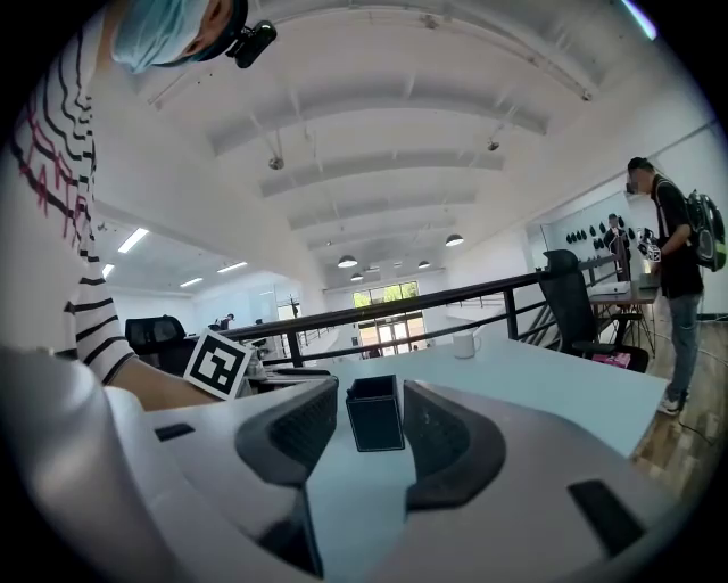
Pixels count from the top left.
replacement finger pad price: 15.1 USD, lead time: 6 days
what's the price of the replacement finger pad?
The replacement finger pad costs 15.1 USD.

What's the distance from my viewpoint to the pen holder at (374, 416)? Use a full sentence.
From the lens, the pen holder at (374, 416) is about 0.9 feet away.

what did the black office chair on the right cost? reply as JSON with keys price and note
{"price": null, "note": "can't tell the price from a photo"}

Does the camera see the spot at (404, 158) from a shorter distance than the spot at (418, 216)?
yes

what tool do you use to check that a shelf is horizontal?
a spirit level

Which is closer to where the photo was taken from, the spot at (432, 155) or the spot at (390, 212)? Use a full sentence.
Of the spot at (432, 155) and the spot at (390, 212), the one in front from the camera's view is the spot at (432, 155).

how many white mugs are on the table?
There is one white mug on the table.

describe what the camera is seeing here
A gripper is positioned around a small dark open-topped container on a light table, in a bright white room with an arched ceiling, a dark railing and a few people around.

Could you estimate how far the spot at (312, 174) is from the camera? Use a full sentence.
Looking through the camera, the spot at (312, 174) is about 10.3 feet away.

